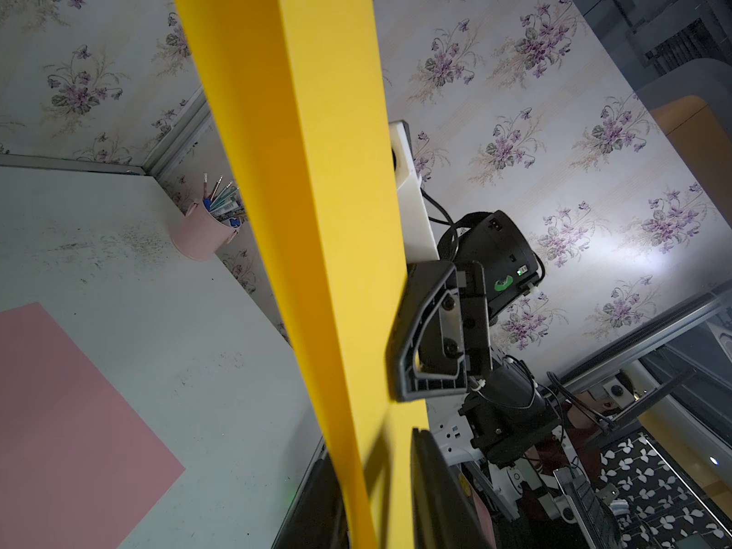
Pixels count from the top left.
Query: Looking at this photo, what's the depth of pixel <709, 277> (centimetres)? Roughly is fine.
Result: About 62 centimetres.
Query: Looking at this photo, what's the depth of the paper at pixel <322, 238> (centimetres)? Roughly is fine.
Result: About 6 centimetres.
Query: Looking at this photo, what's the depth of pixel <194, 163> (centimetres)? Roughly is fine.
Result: About 82 centimetres.
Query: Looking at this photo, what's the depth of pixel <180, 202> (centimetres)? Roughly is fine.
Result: About 85 centimetres.
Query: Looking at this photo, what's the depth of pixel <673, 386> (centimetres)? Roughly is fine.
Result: About 55 centimetres.
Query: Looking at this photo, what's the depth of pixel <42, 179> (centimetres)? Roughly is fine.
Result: About 56 centimetres.
